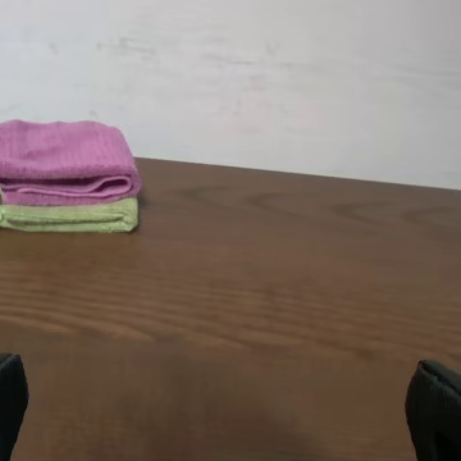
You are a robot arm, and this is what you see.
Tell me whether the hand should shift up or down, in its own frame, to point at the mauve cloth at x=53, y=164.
down

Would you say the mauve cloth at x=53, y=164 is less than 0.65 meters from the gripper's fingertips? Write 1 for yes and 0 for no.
1

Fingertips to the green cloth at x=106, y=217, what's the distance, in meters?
approx. 0.355 meters

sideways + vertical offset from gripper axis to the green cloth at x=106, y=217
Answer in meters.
0.111 meters to the left and 0.104 meters down

